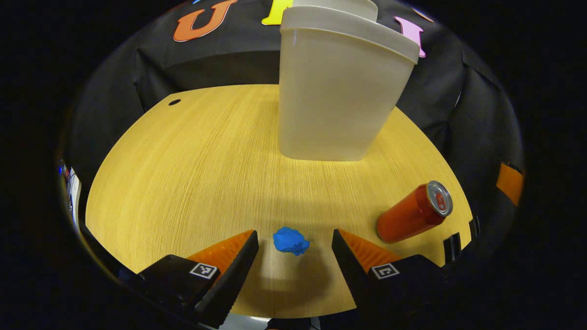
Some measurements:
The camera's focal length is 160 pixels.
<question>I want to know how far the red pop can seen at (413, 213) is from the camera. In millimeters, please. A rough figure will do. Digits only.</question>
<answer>120</answer>
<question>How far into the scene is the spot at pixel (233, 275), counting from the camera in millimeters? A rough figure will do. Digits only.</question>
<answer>70</answer>
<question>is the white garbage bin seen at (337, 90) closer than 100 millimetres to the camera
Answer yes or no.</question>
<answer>No</answer>
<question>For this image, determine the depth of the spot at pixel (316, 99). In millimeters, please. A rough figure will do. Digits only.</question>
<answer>171</answer>
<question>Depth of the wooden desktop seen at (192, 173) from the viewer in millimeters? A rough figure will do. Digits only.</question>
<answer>212</answer>
